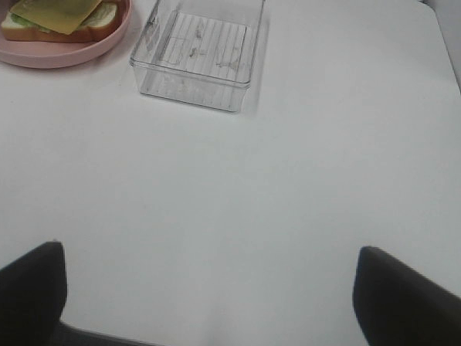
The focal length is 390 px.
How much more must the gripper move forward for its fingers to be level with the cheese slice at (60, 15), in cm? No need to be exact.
40

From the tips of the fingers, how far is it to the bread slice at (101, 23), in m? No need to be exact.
0.43

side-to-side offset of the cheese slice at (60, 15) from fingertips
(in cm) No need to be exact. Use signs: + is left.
17

